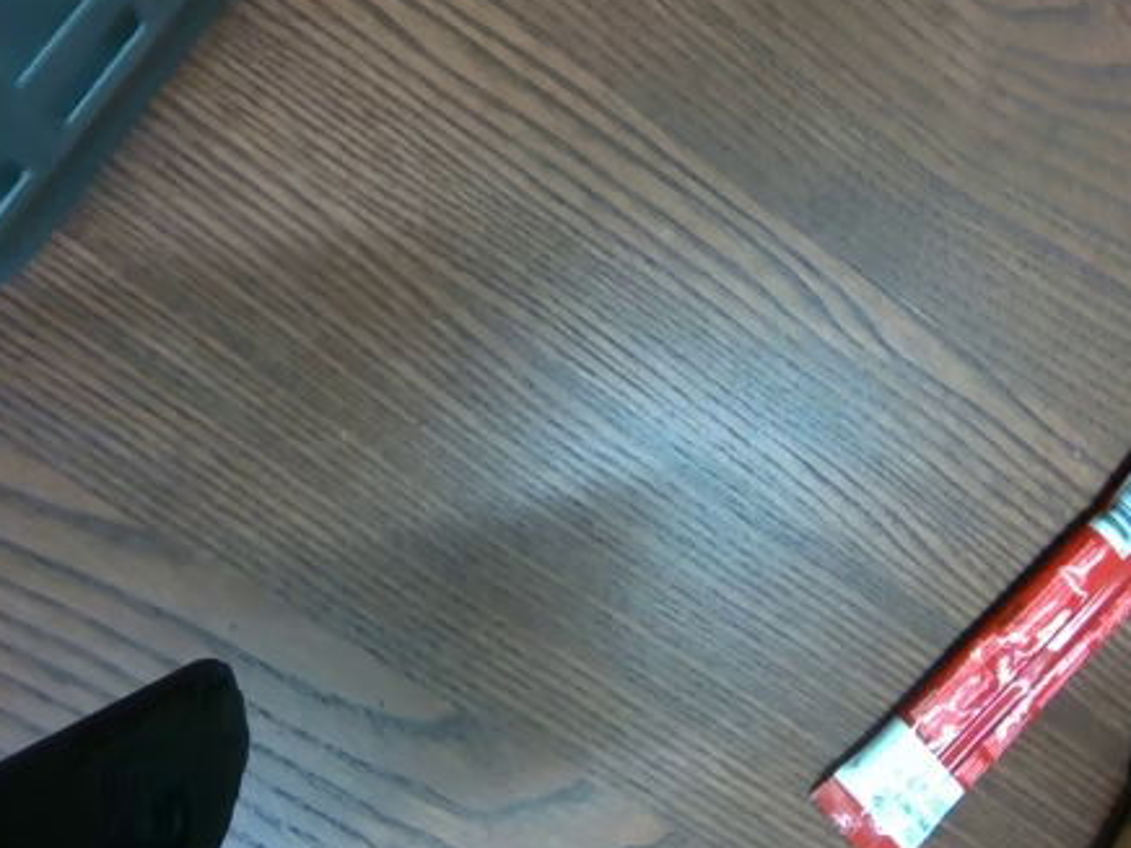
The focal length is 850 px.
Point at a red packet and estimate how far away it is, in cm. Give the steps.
Location: (896, 787)
Edges: (990, 621), (1058, 688)
Span in pixels = √((1058 − 990)² + (688 − 621)²) = 95 px
Actual span ≈ 2.8 cm
Depth = focal length × actual span ÷ span in pixels = 850 × 2.8 ÷ 95 = 25.1 cm
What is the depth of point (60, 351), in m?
0.200
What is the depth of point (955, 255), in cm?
25.3
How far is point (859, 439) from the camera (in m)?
0.245
